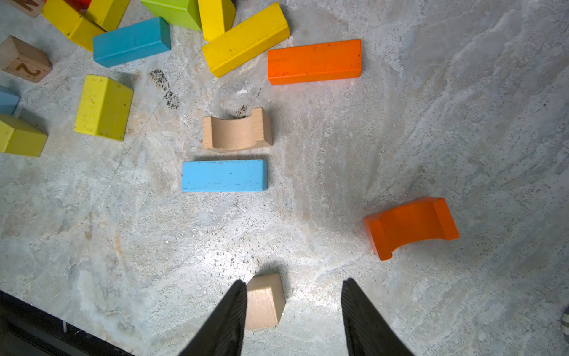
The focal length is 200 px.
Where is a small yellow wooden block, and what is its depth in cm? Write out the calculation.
Location: (101, 119)
Edge pixels: (98, 136), (110, 79)
Span in pixels = √((110 - 98)² + (136 - 79)²) = 58 px
True span ≈ 5.7 cm
Distance = focal length · true span / span in pixels = 200 · 5.7 / 58 = 19.7 cm
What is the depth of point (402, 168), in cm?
18.7
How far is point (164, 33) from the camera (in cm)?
22.7
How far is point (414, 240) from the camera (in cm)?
17.1
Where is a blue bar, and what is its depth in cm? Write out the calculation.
Location: (141, 40)
Edge pixels: (93, 53), (169, 32)
Span in pixels = √((169 - 93)² + (53 - 32)²) = 79 px
True span ≈ 9.2 cm
Distance = focal length · true span / span in pixels = 200 · 9.2 / 79 = 23.3 cm
